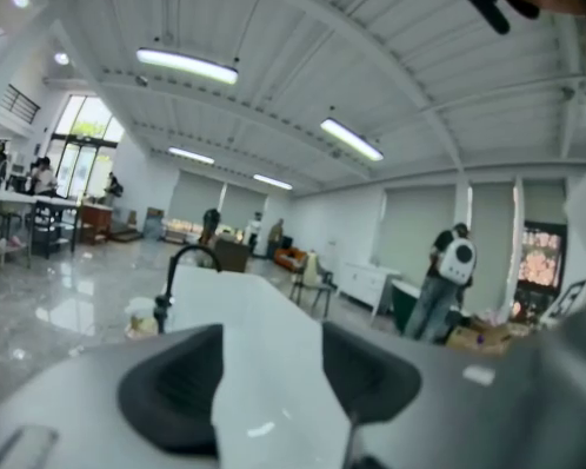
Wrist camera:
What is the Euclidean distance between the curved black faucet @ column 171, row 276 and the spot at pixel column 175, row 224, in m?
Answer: approximately 4.723 m
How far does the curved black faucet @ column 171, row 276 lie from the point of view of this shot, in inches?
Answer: approximately 23.7 in
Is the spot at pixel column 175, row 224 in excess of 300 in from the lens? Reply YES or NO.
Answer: NO
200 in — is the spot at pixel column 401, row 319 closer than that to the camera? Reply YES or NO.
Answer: YES
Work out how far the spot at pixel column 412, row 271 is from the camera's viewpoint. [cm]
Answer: approximately 303.3 cm
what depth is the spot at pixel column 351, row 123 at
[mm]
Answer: approximately 2474 mm
